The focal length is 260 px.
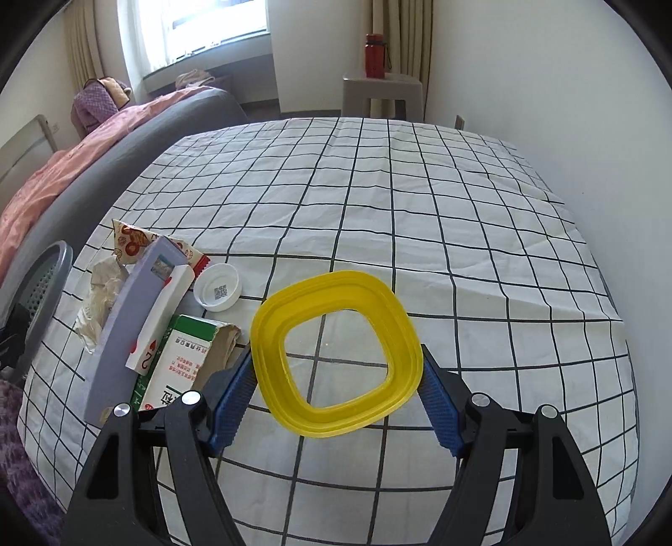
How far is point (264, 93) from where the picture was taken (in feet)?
5.905

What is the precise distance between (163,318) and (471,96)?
1.135 metres

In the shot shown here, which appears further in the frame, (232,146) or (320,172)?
(232,146)

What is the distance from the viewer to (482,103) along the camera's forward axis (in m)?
0.639

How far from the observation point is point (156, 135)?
0.560 meters

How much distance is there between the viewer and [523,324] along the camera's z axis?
0.530 ft

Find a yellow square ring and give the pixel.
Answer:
(336, 357)

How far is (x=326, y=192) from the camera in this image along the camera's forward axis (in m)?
0.264

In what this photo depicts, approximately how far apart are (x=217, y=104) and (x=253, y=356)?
1131 mm

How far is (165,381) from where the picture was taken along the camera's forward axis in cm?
12.1

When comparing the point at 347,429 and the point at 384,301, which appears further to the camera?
the point at 384,301

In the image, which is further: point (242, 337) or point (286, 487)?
point (242, 337)

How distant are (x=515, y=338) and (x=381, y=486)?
138 mm

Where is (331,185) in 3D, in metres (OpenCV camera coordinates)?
(-0.006, -0.106, 0.274)

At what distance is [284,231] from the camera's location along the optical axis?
225 mm

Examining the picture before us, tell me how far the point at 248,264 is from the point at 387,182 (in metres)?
0.179

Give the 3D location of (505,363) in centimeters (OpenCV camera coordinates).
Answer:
(11.9, 5.8, 14.6)

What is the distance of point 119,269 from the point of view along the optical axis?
0.170 metres
